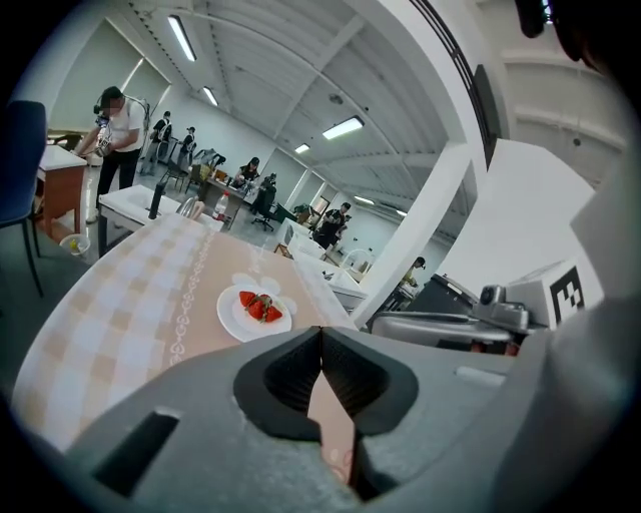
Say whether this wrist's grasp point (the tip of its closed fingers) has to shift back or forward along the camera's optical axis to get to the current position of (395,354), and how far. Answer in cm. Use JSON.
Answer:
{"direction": "back", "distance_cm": 4.6}

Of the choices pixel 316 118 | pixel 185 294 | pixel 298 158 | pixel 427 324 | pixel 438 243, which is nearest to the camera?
pixel 427 324

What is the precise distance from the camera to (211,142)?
3506 mm

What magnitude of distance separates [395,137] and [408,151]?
14.07 inches

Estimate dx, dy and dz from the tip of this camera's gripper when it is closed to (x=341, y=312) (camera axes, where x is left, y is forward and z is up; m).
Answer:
(-0.059, 0.367, -0.141)

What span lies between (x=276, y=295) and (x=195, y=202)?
0.82 meters

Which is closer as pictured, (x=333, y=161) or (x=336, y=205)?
(x=333, y=161)

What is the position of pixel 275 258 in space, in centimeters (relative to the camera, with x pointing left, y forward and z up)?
(16.7, 54.9, -1.7)

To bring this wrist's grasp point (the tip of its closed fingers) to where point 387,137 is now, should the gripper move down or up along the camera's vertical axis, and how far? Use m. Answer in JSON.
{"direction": "up", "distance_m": 2.020}

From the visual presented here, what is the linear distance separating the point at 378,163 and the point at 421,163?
42.59 inches

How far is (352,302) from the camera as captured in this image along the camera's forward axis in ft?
4.41

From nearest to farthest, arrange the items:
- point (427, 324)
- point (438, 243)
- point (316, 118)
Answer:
point (427, 324) → point (316, 118) → point (438, 243)

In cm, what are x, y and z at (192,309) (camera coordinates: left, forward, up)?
(21.5, 20.1, -9.4)

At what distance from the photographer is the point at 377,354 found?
0.07m

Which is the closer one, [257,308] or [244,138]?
[257,308]

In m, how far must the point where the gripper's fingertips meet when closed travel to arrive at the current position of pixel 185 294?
0.27

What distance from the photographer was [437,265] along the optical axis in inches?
145.29

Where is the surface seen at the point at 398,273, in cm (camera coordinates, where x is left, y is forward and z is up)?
(-71.6, 130.2, -18.3)

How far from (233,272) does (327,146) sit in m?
4.47

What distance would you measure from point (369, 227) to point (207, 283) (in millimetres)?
5243

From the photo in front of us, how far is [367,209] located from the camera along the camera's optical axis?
17.128 ft

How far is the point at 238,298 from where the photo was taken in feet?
0.95

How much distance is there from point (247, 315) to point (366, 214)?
5.56 m

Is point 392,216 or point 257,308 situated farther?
point 392,216

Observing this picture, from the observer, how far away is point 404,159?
7.341 ft

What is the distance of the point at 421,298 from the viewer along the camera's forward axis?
113.1 centimetres

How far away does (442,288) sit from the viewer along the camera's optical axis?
101.9 cm
